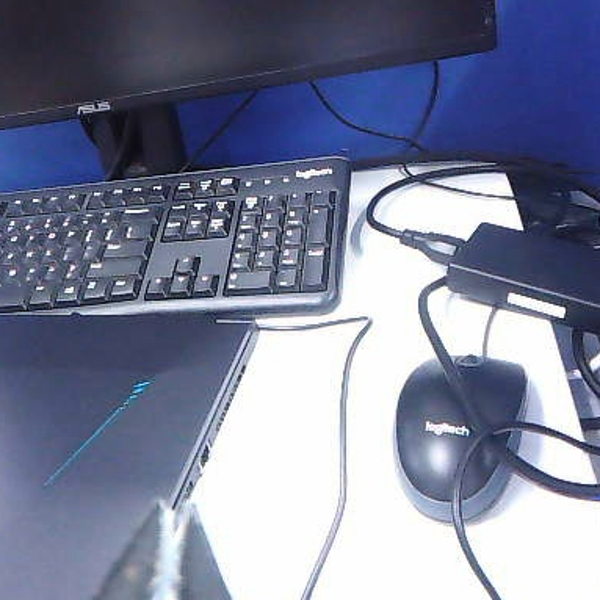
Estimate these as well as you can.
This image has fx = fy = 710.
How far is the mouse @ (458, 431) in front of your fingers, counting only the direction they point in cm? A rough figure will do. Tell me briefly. About 17 cm along the axis.
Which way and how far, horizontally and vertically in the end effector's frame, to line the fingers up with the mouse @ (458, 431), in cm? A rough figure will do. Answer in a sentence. Move 11 cm to the right and 17 cm down.
